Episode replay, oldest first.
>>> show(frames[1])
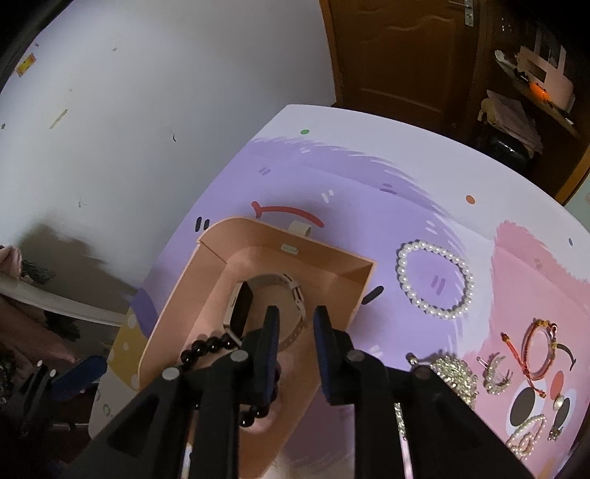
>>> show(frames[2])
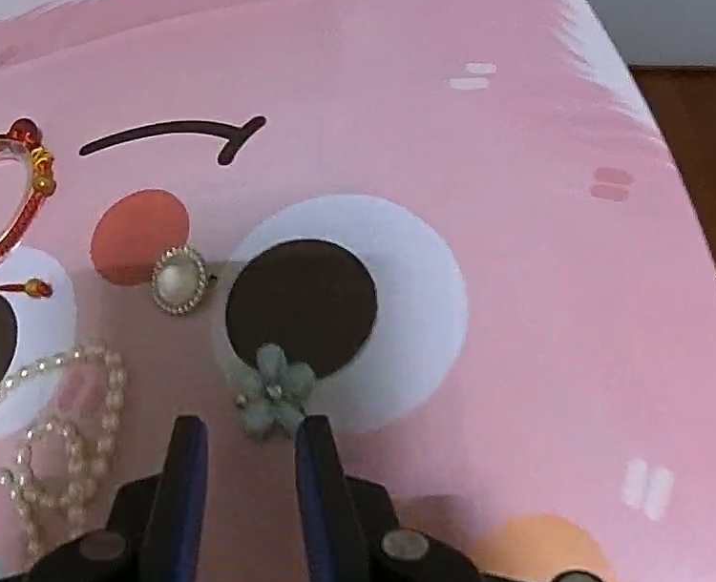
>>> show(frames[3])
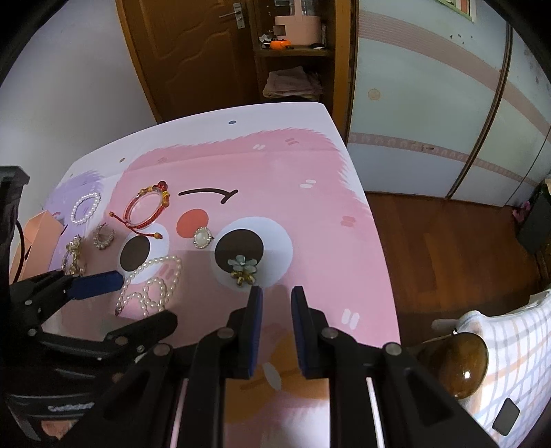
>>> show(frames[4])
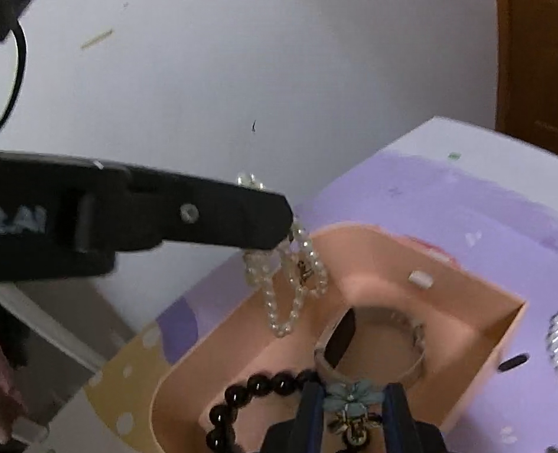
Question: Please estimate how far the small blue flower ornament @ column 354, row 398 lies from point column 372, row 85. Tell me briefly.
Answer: Roughly 39.2 inches in a straight line.

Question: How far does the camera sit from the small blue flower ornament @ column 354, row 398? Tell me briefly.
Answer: Its depth is about 4.2 inches.

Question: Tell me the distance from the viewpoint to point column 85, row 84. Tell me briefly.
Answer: That's 23.2 inches.

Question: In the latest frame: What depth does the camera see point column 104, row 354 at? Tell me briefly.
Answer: That's 32.5 inches.

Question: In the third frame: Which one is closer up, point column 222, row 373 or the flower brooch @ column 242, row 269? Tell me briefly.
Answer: It's point column 222, row 373.

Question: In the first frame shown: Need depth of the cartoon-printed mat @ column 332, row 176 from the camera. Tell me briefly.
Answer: The camera is 9.3 inches from the cartoon-printed mat @ column 332, row 176.

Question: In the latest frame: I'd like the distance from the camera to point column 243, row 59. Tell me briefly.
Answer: It's about 29.3 inches away.

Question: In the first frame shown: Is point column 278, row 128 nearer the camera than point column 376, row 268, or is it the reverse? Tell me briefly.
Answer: Should be point column 376, row 268.

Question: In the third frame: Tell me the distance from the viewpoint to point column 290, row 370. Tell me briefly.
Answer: Depth: 4.7 inches.

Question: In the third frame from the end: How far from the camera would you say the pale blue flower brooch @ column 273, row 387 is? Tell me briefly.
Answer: Around 5.8 inches.

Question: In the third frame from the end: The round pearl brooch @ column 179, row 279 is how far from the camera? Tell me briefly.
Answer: That's 6.4 inches.

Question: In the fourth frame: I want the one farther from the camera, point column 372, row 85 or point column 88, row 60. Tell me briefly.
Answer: The farther one is point column 372, row 85.

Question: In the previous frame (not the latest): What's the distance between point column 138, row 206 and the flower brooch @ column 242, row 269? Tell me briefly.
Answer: Estimated: 6.3 inches.

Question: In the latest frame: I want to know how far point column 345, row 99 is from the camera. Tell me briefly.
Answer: Looks like 36.6 inches.

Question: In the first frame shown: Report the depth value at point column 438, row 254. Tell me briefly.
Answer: That's 6.9 inches.

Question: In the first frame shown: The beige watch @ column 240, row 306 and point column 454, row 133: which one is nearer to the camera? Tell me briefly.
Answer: the beige watch @ column 240, row 306

